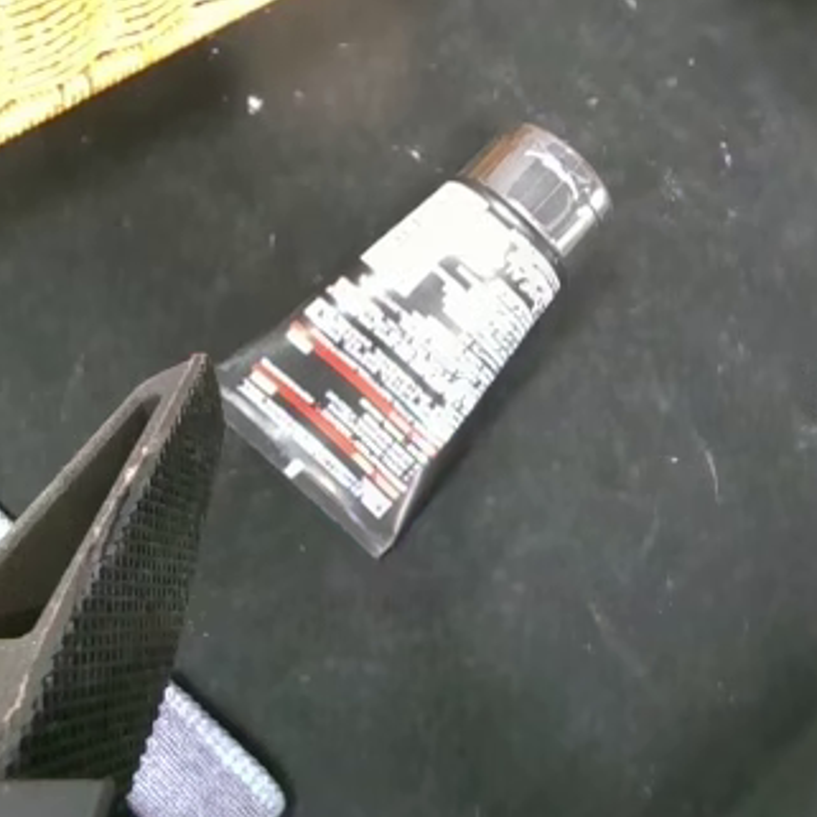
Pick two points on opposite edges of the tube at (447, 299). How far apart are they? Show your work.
Real span ≈ 13.1 cm
Edge pixels: (288, 475), (579, 155)
Span in the image = √((579 − 288)² + (475 − 155)²) = 433 px
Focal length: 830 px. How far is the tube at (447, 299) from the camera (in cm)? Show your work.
Distance from the camera = focal length × real span / span in the image = 830 × 13.1 / 433 = 25.1 cm
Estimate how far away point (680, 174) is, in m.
0.308
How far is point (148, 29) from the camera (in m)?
0.261
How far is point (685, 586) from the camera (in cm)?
26.6
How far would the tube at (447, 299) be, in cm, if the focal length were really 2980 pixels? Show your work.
Distance from the camera = focal length × real span / span in the image = 2980 × 13.1 / 433 = 90.2 cm
